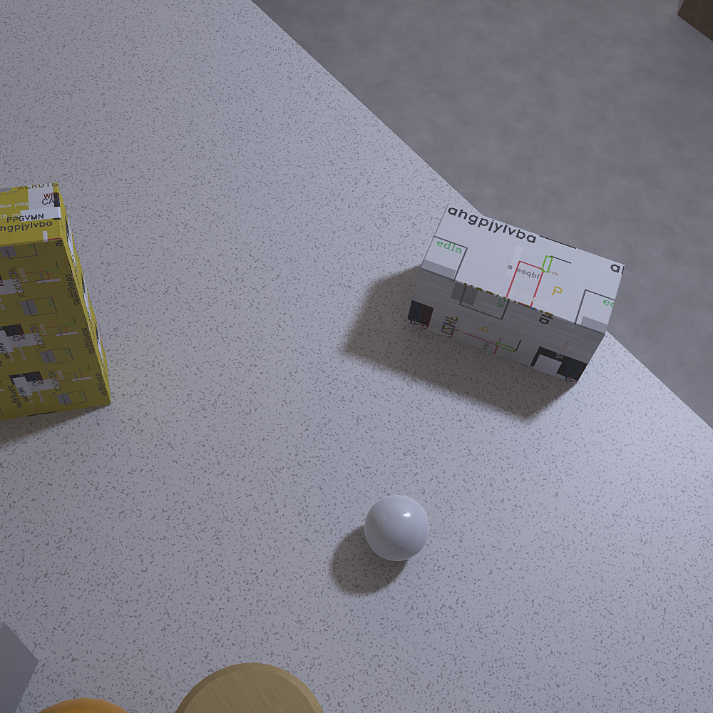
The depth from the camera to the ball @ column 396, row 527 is 555 mm.
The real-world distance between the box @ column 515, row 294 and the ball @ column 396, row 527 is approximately 174 mm.
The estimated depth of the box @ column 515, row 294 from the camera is 615 mm.
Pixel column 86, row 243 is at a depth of 687 mm.
